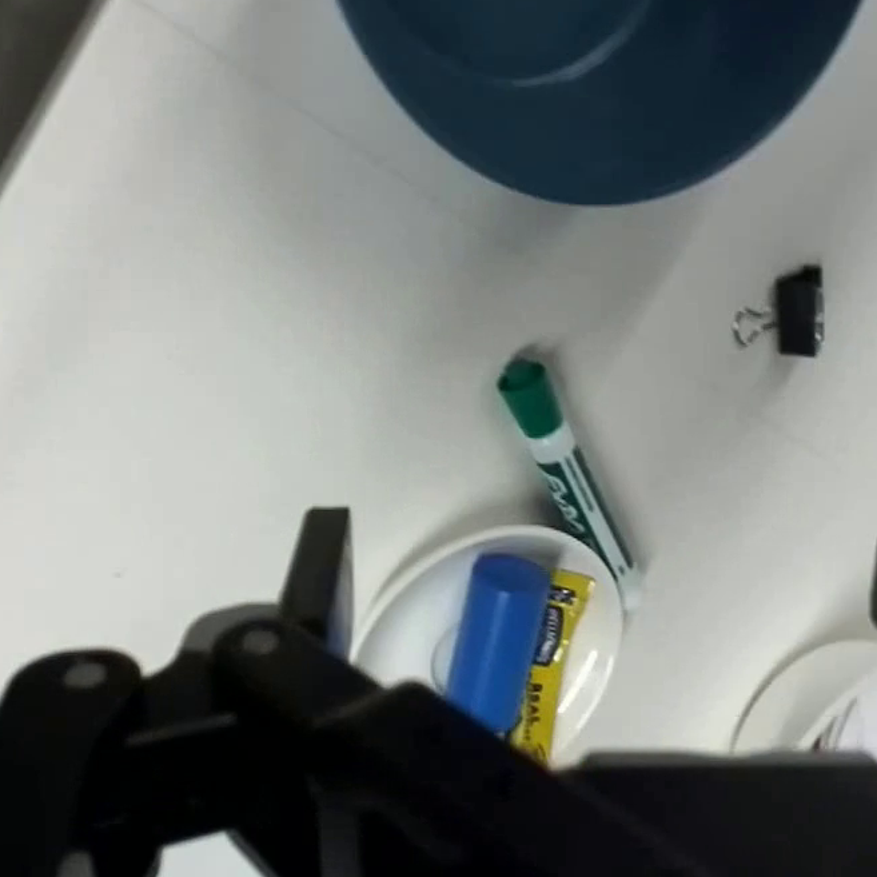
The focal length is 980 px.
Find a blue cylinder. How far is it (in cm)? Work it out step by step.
Location: (497, 640)
Endpoints: (455, 633), (536, 652)
Span in pixels = sqrt((536 - 455)^2 + (652 - 633)^2) = 83 px
True span ≈ 3.0 cm
Distance from the camera = focal length * true span / span in pixels = 980 * 3.0 / 83 = 35.4 cm
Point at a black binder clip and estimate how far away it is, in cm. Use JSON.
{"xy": [797, 313], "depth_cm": 38.5}
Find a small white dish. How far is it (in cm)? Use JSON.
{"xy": [409, 621], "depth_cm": 36.8}
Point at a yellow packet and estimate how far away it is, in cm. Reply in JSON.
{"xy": [557, 646], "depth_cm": 38.7}
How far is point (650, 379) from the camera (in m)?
0.382
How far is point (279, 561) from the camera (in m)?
0.341
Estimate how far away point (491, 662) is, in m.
0.354
